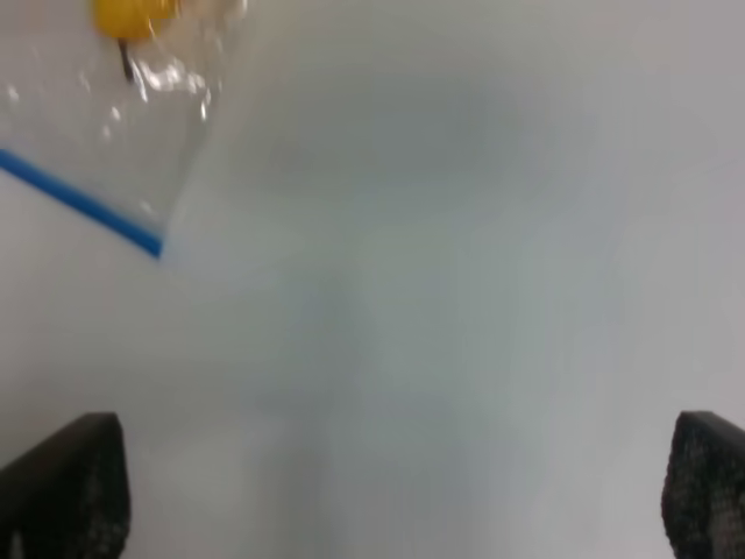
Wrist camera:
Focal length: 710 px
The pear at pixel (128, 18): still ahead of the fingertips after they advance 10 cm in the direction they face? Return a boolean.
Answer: True
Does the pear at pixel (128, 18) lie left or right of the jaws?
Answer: Left.
